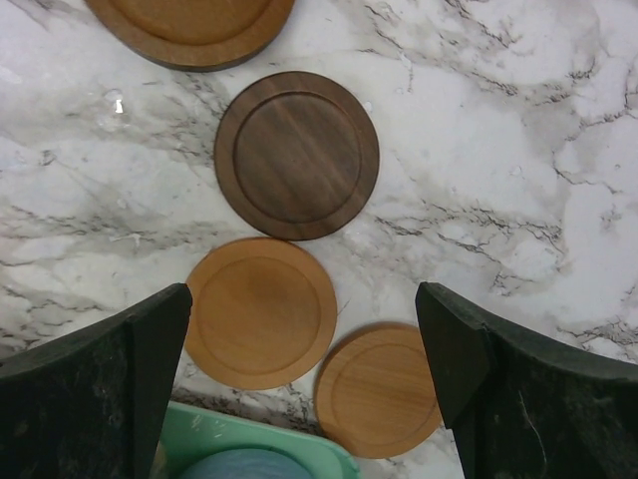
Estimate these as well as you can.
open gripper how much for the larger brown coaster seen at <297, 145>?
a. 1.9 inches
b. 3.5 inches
b.
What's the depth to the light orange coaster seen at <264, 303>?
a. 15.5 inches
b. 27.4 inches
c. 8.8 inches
c.
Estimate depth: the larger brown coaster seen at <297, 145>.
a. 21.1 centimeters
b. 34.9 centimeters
a.
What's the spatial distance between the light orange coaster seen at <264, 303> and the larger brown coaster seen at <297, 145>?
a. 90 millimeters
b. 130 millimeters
a.
